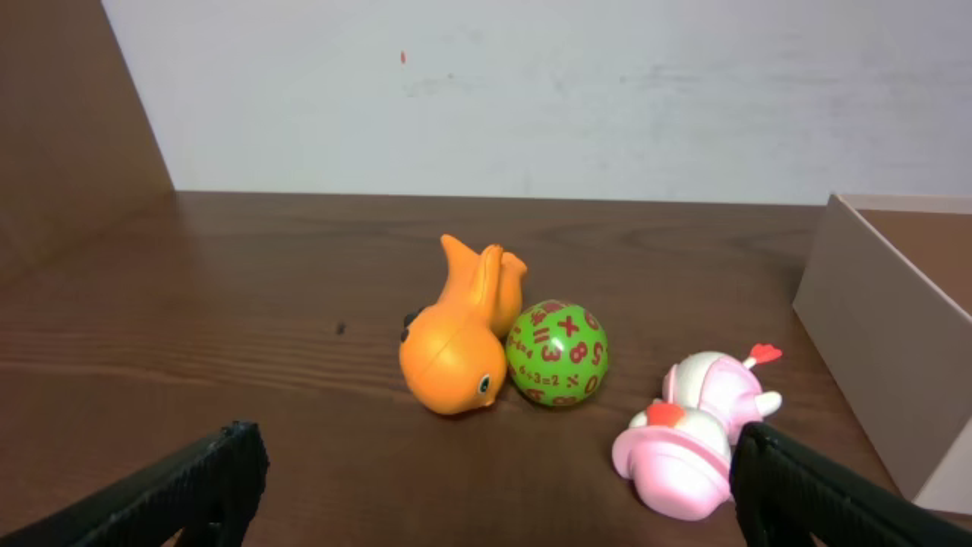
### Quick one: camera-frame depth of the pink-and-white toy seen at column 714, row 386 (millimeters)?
Roughly 273 millimeters from the viewpoint.

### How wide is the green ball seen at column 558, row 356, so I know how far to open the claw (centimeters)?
I'd estimate 6.4 centimeters.

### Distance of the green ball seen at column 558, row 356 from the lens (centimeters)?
About 29.4 centimeters from the camera.

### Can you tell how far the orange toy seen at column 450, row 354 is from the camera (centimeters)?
Roughly 29.4 centimeters from the viewpoint.

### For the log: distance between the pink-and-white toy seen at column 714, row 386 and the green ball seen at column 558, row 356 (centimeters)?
I get 8.8 centimeters.

